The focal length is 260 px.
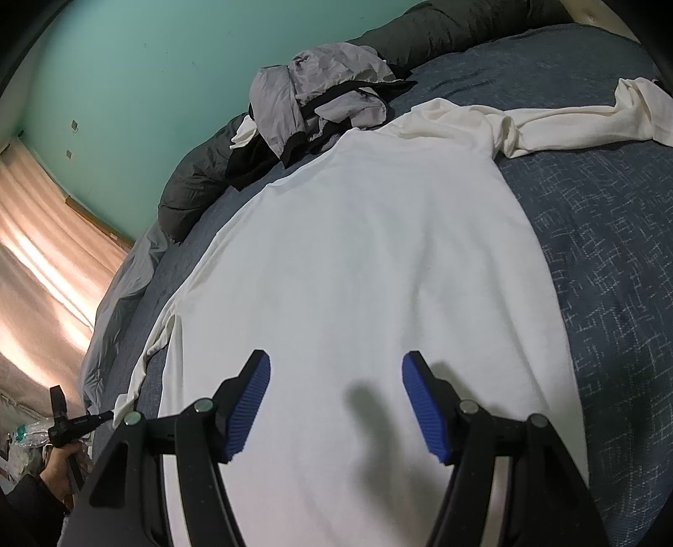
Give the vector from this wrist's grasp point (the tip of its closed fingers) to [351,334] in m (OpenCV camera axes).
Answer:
(0.009, -0.005, 0.045)

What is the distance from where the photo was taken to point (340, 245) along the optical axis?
0.234 metres

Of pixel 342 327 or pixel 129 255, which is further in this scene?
pixel 129 255

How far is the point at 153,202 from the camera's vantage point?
1.265 metres

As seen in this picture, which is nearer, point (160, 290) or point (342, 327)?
point (342, 327)

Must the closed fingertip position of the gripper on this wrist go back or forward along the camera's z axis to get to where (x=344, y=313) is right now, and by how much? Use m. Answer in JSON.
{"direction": "forward", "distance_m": 0.059}

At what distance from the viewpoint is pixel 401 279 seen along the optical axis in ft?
0.566

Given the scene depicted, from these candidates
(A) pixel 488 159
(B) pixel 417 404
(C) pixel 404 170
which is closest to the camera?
(B) pixel 417 404

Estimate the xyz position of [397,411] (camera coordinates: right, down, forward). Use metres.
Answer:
(0.033, 0.066, 0.126)

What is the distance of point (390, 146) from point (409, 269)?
0.204 m

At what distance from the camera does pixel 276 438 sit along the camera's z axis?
0.162m

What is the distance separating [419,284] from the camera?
162 mm

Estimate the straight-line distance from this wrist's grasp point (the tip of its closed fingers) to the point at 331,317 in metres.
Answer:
0.067

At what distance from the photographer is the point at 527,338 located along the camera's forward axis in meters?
0.102

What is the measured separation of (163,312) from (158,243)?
33.98 inches

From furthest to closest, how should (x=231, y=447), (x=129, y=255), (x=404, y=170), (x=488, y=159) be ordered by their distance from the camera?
(x=129, y=255)
(x=404, y=170)
(x=488, y=159)
(x=231, y=447)

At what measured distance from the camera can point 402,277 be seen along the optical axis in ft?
0.567

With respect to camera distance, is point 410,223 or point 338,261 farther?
point 338,261

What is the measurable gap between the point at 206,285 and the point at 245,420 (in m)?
0.379

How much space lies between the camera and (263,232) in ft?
1.207

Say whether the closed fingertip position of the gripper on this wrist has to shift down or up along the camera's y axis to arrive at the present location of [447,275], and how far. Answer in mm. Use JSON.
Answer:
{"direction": "up", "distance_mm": 45}

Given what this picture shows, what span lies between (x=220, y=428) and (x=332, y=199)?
0.900 ft

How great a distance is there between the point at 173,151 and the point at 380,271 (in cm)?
141.5

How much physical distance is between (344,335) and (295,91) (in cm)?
57.9

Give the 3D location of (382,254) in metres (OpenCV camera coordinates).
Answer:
(0.035, -0.027, 0.196)

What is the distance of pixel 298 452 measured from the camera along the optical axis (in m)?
0.145

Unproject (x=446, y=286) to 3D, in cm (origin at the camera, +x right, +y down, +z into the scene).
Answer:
(6.7, -0.1, 14.8)
